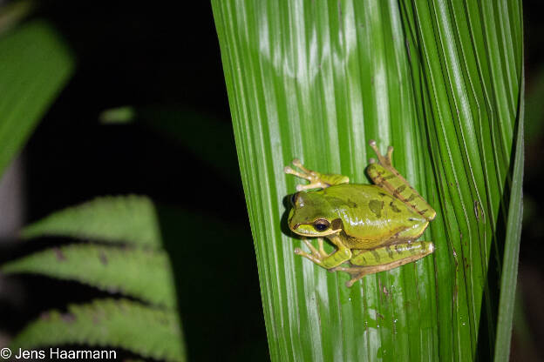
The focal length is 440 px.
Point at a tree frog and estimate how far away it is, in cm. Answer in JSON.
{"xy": [361, 218], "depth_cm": 17.4}
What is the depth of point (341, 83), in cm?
14.2
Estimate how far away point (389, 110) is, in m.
0.14
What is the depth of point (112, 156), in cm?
25.9
